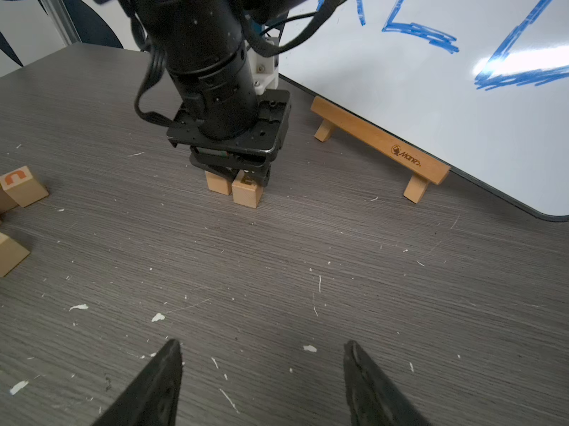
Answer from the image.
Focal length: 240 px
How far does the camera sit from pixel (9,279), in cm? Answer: I'd say 22.0 cm.
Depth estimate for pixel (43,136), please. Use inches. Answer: 14.4 in, roughly.
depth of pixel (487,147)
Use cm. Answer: Approximately 25.2 cm.
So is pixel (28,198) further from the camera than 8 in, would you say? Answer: yes
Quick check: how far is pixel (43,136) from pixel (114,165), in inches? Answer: I'd say 6.4 in.
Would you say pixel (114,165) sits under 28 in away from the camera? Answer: yes
